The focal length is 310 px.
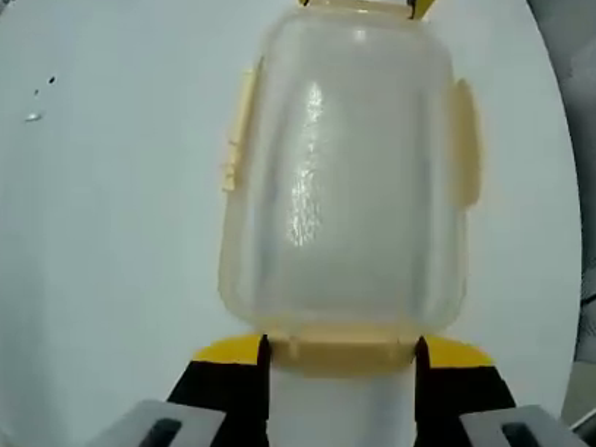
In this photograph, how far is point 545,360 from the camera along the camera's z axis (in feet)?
0.567

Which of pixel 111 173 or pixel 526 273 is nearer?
pixel 526 273

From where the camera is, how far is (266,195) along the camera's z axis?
185 millimetres

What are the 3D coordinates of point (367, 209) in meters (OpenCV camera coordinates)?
(0.041, -0.008, 0.179)

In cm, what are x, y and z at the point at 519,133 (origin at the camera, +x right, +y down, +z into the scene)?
(18.7, -7.4, 20.6)

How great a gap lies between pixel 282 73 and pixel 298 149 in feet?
0.188

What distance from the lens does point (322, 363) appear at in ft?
0.383

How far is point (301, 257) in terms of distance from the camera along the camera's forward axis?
0.179 m

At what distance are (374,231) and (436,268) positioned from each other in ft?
0.163

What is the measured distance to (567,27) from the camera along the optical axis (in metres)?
0.197

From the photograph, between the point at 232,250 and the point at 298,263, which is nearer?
the point at 298,263

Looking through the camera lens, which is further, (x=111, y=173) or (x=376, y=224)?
(x=111, y=173)

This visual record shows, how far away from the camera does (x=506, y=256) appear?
19.2 cm

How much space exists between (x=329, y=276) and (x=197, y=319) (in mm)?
105

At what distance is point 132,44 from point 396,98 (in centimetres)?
29.6

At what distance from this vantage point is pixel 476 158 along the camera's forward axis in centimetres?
20.5

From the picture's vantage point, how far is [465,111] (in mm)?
211
